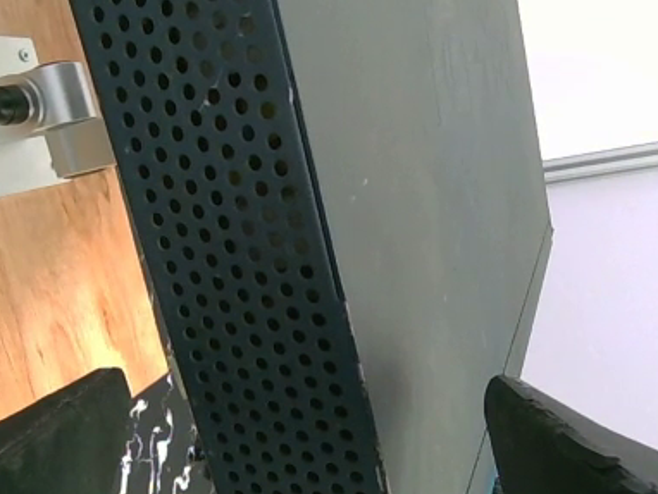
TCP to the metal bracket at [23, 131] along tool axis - 26.0cm.
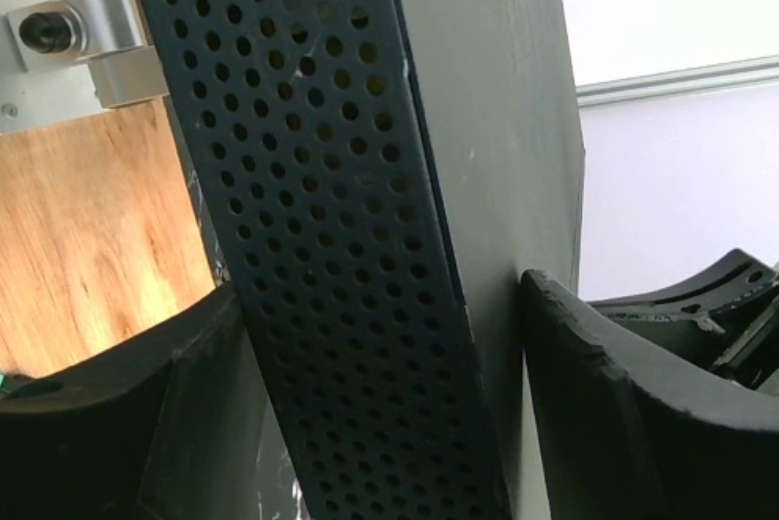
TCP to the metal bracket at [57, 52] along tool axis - 21.4cm.
